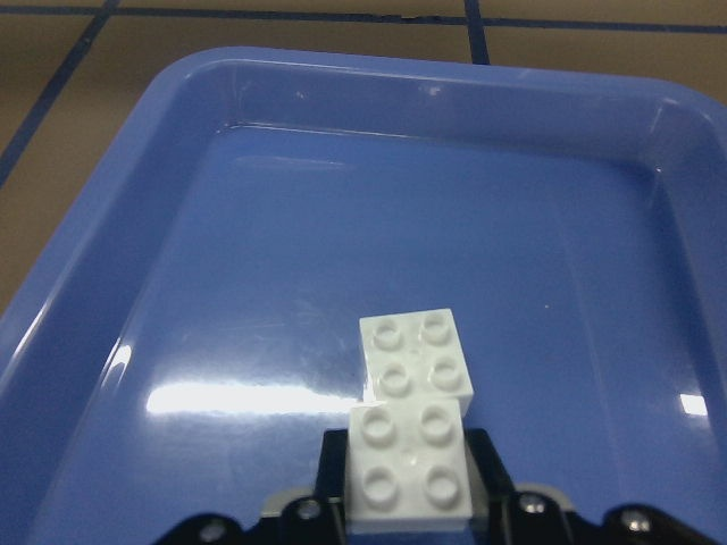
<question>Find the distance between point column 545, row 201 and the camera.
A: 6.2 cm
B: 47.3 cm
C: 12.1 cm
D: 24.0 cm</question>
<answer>D</answer>
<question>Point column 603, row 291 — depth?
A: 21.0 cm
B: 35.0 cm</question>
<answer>A</answer>
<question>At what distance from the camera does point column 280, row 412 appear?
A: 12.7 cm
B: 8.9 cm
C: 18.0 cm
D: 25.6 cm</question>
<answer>C</answer>
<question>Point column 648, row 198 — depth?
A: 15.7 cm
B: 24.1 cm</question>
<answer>B</answer>
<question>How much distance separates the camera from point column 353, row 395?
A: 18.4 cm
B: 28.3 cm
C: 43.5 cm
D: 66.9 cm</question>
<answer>A</answer>
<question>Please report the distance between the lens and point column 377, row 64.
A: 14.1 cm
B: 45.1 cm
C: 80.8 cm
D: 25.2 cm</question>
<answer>D</answer>
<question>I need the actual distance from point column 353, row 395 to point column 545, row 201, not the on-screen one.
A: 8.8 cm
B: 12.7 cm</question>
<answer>B</answer>
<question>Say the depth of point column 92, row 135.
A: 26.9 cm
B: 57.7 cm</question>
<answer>A</answer>
